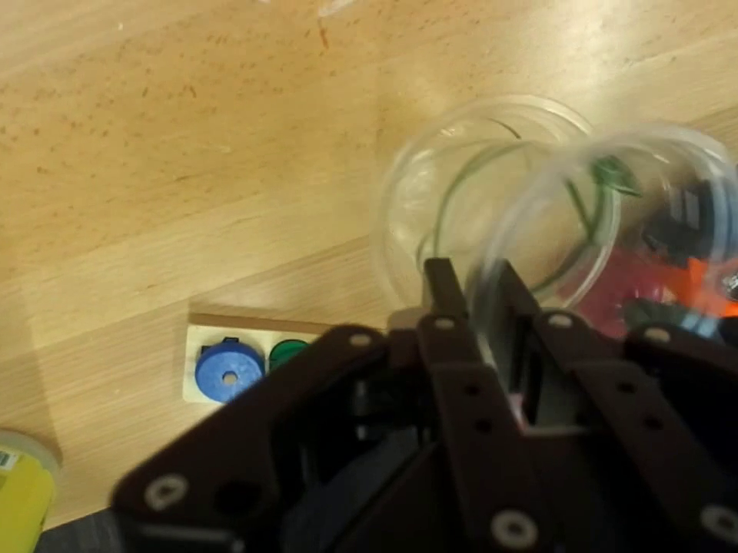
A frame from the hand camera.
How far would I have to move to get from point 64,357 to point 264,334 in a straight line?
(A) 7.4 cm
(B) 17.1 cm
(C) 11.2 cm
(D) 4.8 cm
C
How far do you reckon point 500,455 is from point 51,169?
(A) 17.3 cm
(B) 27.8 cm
B
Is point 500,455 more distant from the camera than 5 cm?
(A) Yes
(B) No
A
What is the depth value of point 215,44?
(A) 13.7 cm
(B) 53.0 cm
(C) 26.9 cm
C
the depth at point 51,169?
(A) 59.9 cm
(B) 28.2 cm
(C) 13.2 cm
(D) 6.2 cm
B
